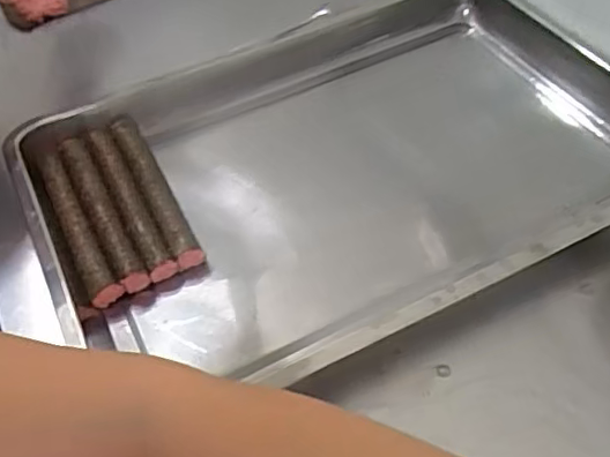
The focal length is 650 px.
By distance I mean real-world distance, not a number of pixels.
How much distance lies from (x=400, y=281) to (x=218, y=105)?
0.966 ft

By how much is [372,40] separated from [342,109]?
0.308 feet

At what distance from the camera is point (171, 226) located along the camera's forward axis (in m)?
0.59

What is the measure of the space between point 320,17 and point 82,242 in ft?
1.30

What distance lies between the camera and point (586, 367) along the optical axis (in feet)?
1.66

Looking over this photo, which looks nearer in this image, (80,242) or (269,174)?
(80,242)

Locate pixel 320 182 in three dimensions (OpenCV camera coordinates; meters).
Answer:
(0.018, -0.054, 0.759)

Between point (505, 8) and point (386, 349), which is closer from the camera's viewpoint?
point (386, 349)

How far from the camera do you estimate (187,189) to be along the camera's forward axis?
641 mm

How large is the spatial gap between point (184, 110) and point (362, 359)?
339 millimetres

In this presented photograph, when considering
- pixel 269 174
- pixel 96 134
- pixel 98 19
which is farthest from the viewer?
pixel 98 19

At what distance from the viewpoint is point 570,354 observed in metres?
0.51

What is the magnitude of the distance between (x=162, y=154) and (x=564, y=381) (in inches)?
18.33

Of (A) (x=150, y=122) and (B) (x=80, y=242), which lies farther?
(A) (x=150, y=122)

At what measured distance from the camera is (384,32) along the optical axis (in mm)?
762

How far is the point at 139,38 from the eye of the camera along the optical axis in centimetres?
90.7

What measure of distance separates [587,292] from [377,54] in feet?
1.22

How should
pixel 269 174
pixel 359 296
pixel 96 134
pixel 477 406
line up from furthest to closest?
1. pixel 269 174
2. pixel 96 134
3. pixel 359 296
4. pixel 477 406

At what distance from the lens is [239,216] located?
620 mm

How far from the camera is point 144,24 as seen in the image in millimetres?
902

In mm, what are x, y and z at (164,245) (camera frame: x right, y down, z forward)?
(-124, 15, 569)

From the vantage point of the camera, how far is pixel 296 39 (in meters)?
0.74

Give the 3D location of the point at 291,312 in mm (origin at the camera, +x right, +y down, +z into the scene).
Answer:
(-11, 70, 537)
